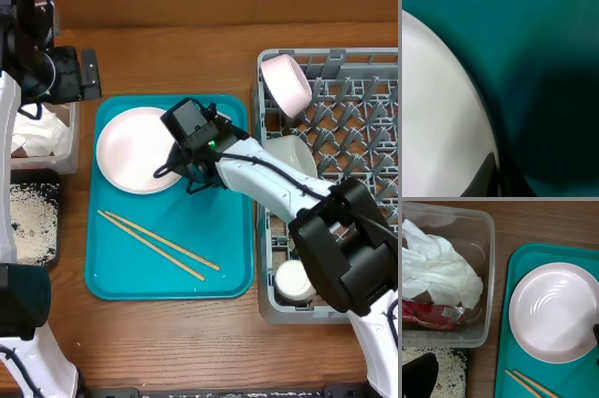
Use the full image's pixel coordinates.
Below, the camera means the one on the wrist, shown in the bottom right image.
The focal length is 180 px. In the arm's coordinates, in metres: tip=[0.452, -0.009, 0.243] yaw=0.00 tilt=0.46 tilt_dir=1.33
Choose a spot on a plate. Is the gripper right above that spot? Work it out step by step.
Plate: at (556, 311)
Where the gripper would land: (508, 317)
Gap right in the picture ≈ 0.092 m
Gap up in the picture ≈ 0.010 m
Picture right, in the arm's axes = (cos(yaw), sin(yaw)) = (cos(0.00), sin(0.00)) = (1.000, 0.000)
Picture up, in the arm's axes = (-sin(yaw), cos(yaw)) = (0.000, 1.000)
Move = gap right × picture right + gap up × picture up = 0.092 × (1.000, 0.000) + 0.010 × (0.000, 1.000) = (0.092, 0.010) m
Goal = tip + move = (0.452, -0.009) + (0.092, 0.010) = (0.544, 0.001) m
Length of the move = √(0.092² + 0.010²) = 0.093 m
Lined up (within 0.02 m)? 0.093 ≥ 0.02, so no
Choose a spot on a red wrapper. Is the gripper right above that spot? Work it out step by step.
Red wrapper: at (422, 312)
Where the gripper would land: (508, 317)
Gap right in the picture ≈ -0.149 m
Gap up in the picture ≈ 0.009 m
Picture right, in the arm's axes = (cos(yaw), sin(yaw)) = (cos(0.00), sin(0.00)) = (1.000, 0.000)
Picture up, in the arm's axes = (-sin(yaw), cos(yaw)) = (0.000, 1.000)
Move = gap right × picture right + gap up × picture up = -0.149 × (1.000, 0.000) + 0.009 × (0.000, 1.000) = (-0.149, 0.009) m
Goal = tip + move = (0.452, -0.009) + (-0.149, 0.009) = (0.303, 0.000) m
Length of the move = √((-0.149)² + 0.009²) = 0.149 m
Lined up (within 0.02 m)? 0.149 ≥ 0.02, so no
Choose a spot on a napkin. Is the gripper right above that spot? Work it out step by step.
Napkin: at (430, 267)
Where the gripper would land: (508, 317)
Gap right in the picture ≈ -0.129 m
Gap up in the picture ≈ 0.086 m
Picture right, in the arm's axes = (cos(yaw), sin(yaw)) = (cos(0.00), sin(0.00)) = (1.000, 0.000)
Picture up, in the arm's axes = (-sin(yaw), cos(yaw)) = (0.000, 1.000)
Move = gap right × picture right + gap up × picture up = -0.129 × (1.000, 0.000) + 0.086 × (0.000, 1.000) = (-0.129, 0.086) m
Goal = tip + move = (0.452, -0.009) + (-0.129, 0.086) = (0.323, 0.077) m
Length of the move = √((-0.129)² + 0.086²) = 0.155 m
Lined up (within 0.02 m)? 0.155 ≥ 0.02, so no
